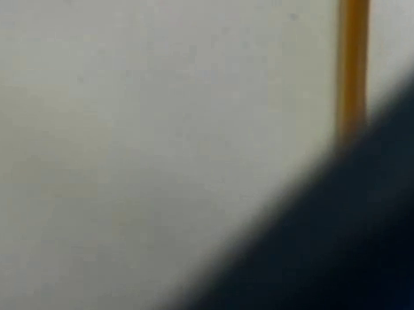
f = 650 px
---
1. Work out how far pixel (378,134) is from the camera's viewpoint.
15.0 centimeters
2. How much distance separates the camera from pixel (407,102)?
14.8 centimeters
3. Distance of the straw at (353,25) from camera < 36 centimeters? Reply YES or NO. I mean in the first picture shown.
YES
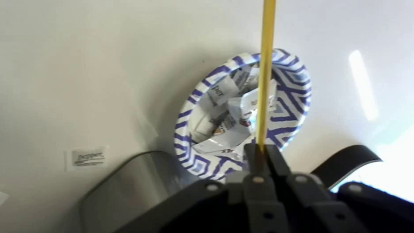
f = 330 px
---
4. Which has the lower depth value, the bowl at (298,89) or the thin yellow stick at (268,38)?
The thin yellow stick
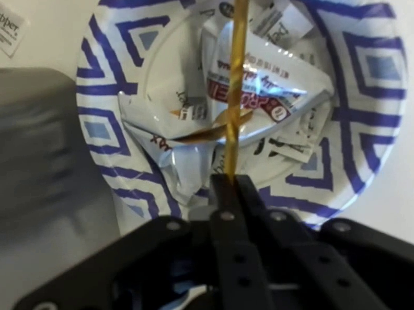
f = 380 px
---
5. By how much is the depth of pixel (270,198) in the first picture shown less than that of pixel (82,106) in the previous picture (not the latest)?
11.3 centimeters
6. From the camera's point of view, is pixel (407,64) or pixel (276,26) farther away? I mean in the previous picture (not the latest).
Pixel (407,64)
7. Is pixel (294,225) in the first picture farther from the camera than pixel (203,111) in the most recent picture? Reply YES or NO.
NO
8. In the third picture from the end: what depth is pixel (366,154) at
15.1 centimeters
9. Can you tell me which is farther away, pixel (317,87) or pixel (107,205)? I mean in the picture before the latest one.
Pixel (317,87)
